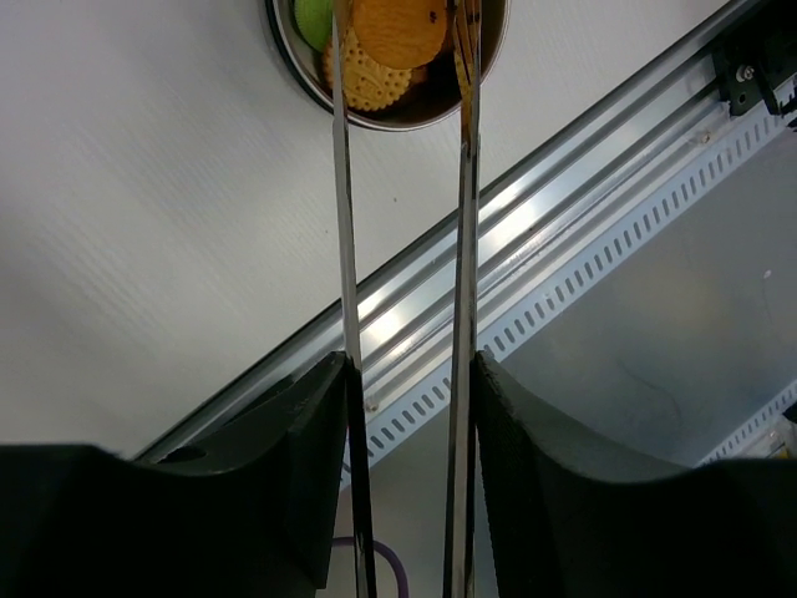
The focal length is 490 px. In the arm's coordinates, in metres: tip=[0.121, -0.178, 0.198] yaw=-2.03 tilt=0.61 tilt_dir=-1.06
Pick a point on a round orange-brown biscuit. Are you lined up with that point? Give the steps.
Round orange-brown biscuit: pixel (375, 86)
Going straight down, the gripper lands at: (302, 229)
Offset right in the image: about 0.040 m
Offset up in the image: about 0.083 m
Image right, in the arm's axes = (cos(yaw), sin(yaw)) = (cos(-2.03), sin(-2.03)) = (-0.443, -0.896)
Image up, in the arm's axes = (-sin(yaw), cos(yaw)) = (0.896, -0.443)
Move = offset right * image right + offset up * image up = 0.040 * (-0.443, -0.896) + 0.083 * (0.896, -0.443) = (0.057, -0.073) m
New position = tip + move = (0.121, -0.178) + (0.057, -0.073) = (0.178, -0.251) m
Length of the move = sqrt(0.057^2 + (-0.073)^2) = 0.093 m
Lined up (within 0.02 m)? 0.093 >= 0.02, so no
